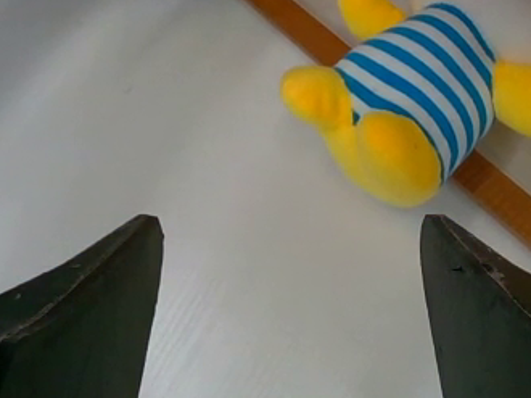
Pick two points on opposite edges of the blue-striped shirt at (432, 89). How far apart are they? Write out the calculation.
Real span ≈ 6.9 cm
Opposite edges: (378, 35), (480, 137)
Span in the image = √((480 − 378)² + (137 − 35)²) = 144 px
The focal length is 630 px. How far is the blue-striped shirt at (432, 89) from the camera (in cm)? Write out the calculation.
Depth = focal length × real span ÷ span in the image = 630 × 6.9 ÷ 144 = 30.2 cm
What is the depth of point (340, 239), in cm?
35.6
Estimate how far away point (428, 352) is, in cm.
31.9
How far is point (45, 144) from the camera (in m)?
0.43
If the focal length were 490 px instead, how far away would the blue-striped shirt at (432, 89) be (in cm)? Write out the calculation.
Depth = focal length × real span ÷ span in the image = 490 × 6.9 ÷ 144 = 23.5 cm
